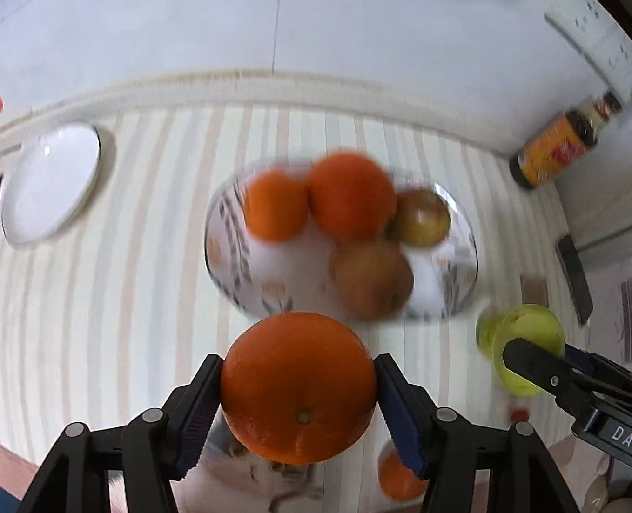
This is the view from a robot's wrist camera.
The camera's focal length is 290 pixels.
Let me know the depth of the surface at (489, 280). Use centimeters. 31.0
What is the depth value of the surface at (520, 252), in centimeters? 33.6
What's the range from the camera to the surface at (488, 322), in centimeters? 27.2
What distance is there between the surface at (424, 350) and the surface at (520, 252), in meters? 0.222
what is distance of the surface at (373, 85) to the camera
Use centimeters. 30.8
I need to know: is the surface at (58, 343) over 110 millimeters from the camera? yes
